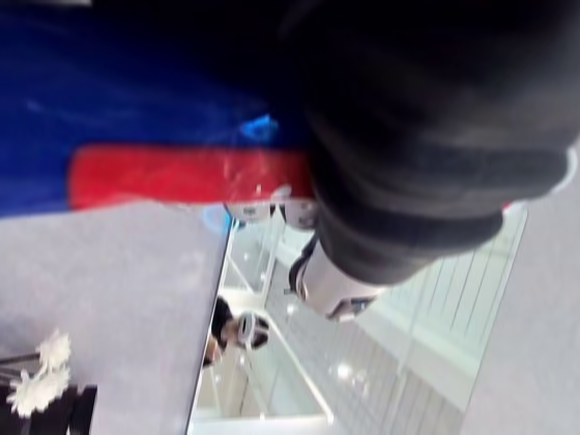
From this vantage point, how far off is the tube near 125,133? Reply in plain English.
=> Its depth is about 60 millimeters.
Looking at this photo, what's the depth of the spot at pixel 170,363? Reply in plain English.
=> It's roughly 408 millimeters from the lens.
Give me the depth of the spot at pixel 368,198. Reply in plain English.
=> Depth: 68 millimeters.
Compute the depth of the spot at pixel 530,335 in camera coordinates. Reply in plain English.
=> It's roughly 812 millimeters from the lens.
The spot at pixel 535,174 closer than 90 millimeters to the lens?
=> yes
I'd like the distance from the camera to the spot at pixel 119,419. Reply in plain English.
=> Somewhere near 394 millimeters.
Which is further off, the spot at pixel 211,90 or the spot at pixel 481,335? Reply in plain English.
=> The spot at pixel 481,335 sits farther back.
